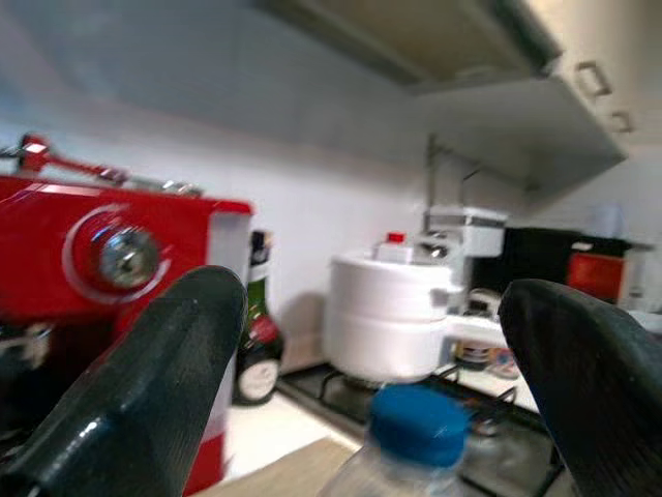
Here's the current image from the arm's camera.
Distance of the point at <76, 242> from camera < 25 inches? Yes.
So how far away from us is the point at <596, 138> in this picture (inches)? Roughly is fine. 46 inches.
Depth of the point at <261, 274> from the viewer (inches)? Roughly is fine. 23 inches.
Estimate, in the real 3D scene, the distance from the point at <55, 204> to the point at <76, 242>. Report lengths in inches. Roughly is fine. 1 inch.
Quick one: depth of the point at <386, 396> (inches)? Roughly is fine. 5 inches.
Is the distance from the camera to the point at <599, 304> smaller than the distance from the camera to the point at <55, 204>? Yes.
